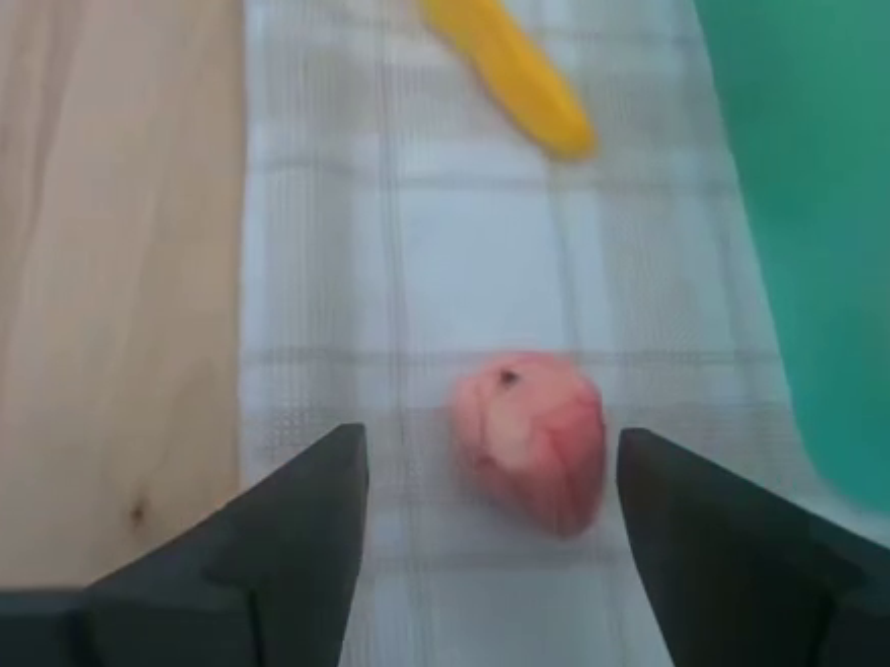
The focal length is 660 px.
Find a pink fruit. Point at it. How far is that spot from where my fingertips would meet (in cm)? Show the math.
Where the fingertips would meet: at (501, 464), depth ≈ 10.9 cm
Pink fruit: at (528, 404), depth ≈ 11.0 cm
Forward = object depth - fingertip depth = 11.0 - 10.9 = 0.1 cm
Right of the fingertips ≈ 0.5 cm
Down from the fingertips ≈ -1.0 cm
Distance = sqrt(forward^2 + right^2 + down^2) = sqrt(0.1^2 + 0.5^2 + (-1.0)^2) = 1.1 cm
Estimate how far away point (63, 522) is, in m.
0.122
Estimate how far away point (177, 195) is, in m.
0.140
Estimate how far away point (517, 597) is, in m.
0.121
